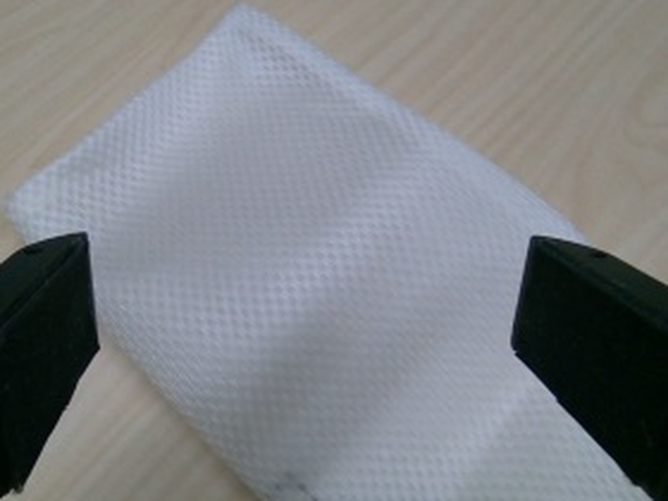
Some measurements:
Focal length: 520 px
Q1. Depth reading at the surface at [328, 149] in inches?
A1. 8.9 inches

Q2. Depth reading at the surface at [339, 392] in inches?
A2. 7.4 inches

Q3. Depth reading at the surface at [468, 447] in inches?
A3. 7.3 inches

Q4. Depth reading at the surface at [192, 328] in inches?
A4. 7.5 inches

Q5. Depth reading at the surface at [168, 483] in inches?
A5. 6.7 inches

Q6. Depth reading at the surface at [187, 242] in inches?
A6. 8.0 inches

